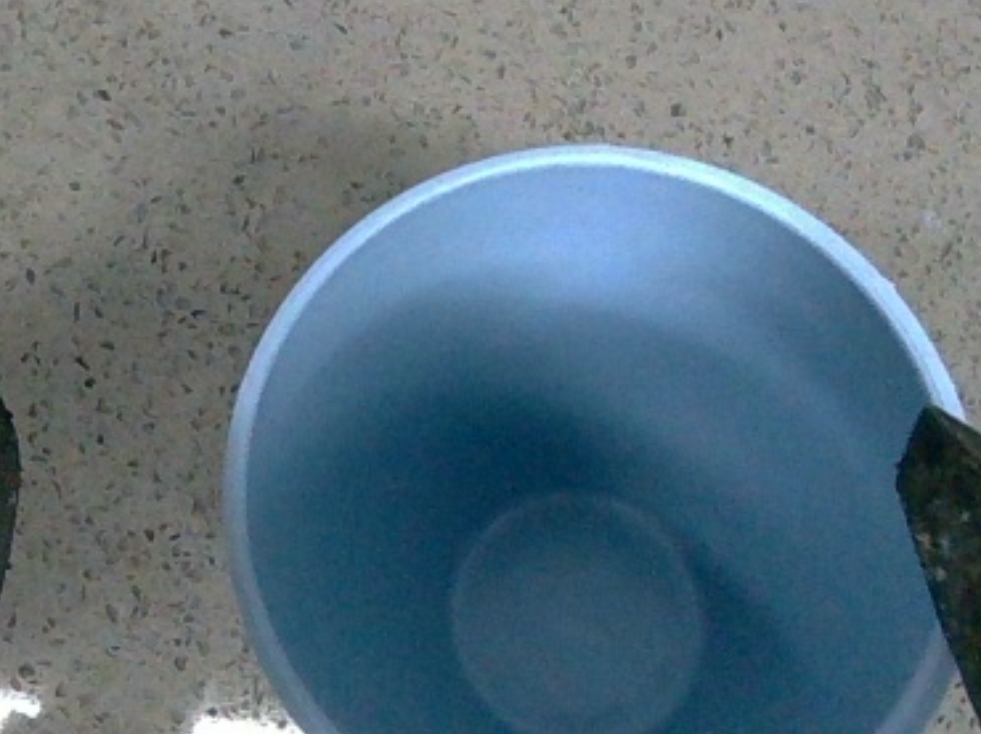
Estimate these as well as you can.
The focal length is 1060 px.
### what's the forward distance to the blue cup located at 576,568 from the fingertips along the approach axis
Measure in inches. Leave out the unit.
2

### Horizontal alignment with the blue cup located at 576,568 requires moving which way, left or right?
right

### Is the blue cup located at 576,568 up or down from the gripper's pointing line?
down

